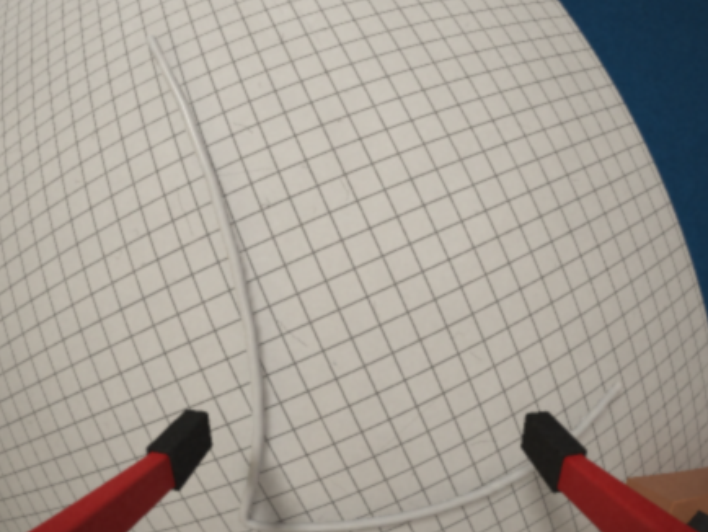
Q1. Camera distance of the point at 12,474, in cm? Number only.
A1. 14.6

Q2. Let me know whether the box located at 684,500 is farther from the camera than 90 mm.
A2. Yes.

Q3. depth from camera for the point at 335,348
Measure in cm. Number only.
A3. 16.5

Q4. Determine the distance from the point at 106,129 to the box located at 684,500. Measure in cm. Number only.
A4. 34.7

